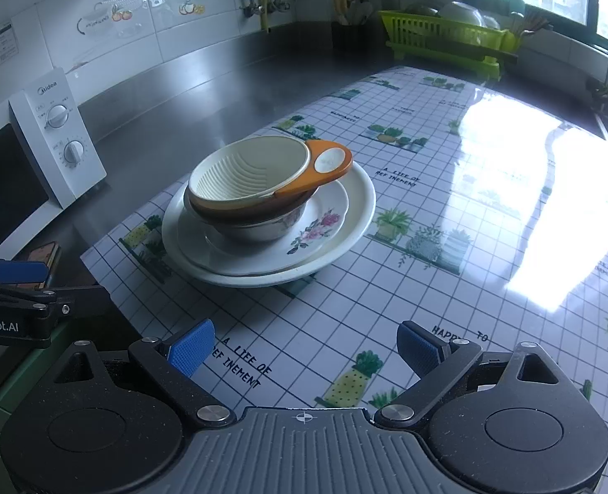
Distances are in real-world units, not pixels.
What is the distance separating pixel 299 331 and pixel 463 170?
32.4 centimetres

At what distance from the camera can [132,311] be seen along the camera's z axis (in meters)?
0.286

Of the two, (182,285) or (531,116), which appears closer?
(182,285)

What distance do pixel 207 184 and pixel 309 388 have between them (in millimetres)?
205

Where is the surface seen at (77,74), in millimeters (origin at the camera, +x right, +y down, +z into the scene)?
(-619, -471, 576)

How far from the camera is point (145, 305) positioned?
289 millimetres

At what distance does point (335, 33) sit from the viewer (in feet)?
3.336

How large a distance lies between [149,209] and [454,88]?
2.181ft

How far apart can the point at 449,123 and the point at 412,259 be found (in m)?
0.343

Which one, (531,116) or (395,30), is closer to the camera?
(531,116)

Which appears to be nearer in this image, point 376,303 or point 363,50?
point 376,303

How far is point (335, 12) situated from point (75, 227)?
3.824 feet

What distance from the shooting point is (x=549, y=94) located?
715mm

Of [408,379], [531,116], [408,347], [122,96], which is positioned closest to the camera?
[408,347]

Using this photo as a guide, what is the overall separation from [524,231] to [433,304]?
6.66 inches

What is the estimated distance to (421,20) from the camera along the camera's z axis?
754mm

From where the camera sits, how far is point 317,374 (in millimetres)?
228

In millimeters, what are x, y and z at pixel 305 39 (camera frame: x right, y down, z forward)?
(2, -878, 1104)

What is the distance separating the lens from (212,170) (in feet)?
0.972

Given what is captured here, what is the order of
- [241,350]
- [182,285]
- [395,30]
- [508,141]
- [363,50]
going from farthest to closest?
[363,50] → [395,30] → [508,141] → [182,285] → [241,350]

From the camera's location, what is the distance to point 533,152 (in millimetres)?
417

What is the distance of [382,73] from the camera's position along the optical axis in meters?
0.678

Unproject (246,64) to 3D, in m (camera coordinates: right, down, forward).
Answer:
(-0.213, -0.676, 0.997)
